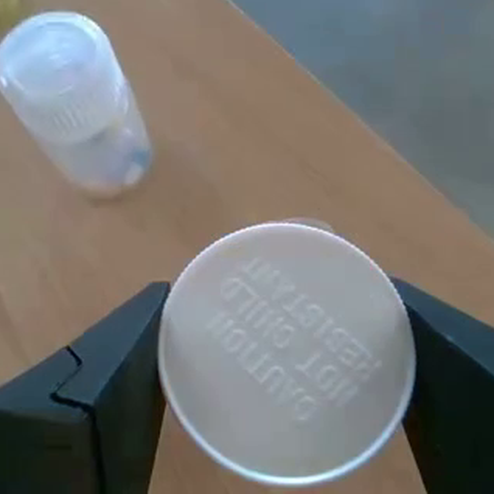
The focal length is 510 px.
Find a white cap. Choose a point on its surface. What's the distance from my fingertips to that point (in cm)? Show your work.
Where the fingertips would meet: at (279, 301), depth ≈ 10.9 cm
White cap: at (288, 339), depth ≈ 8.6 cm
Forward = object depth - fingertip depth = 8.6 - 10.9 = -2.3 cm
Right of the fingertips ≈ -0.1 cm
Down from the fingertips ≈ 0.3 cm
Straight-line distance = sqrt(forward^2 + right^2 + down^2) = sqrt((-2.3)^2 + (-0.1)^2 + 0.3^2) = 2.3 cm
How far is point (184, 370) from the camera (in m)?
0.086
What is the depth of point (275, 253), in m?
0.091
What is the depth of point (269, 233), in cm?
9.3
